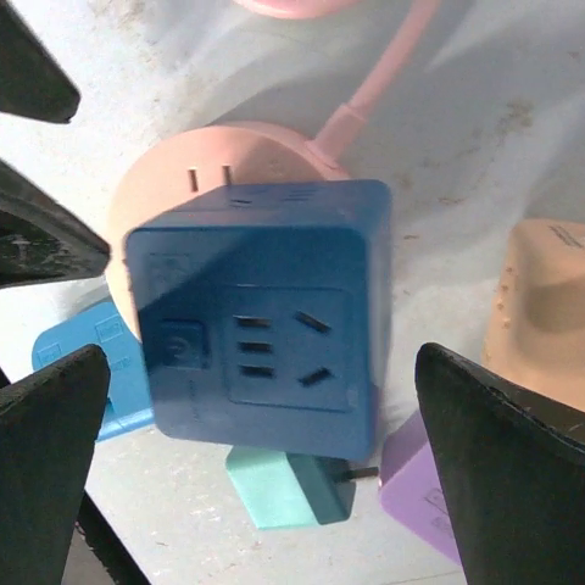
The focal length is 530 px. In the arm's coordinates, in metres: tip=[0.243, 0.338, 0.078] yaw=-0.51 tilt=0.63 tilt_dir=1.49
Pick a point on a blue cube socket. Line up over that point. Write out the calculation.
Blue cube socket: pixel (258, 265)
Going straight down, the gripper lands at: (258, 356)
Error right in the image ≈ 0.008 m
Error up in the image ≈ 0.033 m
Image right, in the arm's axes = (cos(yaw), sin(yaw)) = (cos(-0.51), sin(-0.51)) = (0.873, -0.488)
Image up, in the arm's axes = (-sin(yaw), cos(yaw)) = (0.488, 0.873)
Move = error right × image right + error up × image up = 0.008 × (0.873, -0.488) + 0.033 × (0.488, 0.873) = (0.023, 0.025) m
Target = tip + move = (0.243, 0.338) + (0.023, 0.025) = (0.266, 0.363) m
Length of the move = √(0.023² + 0.025²) = 0.034 m
Lined up before moving (within 0.02 m)? 0.034 ≥ 0.02, so no
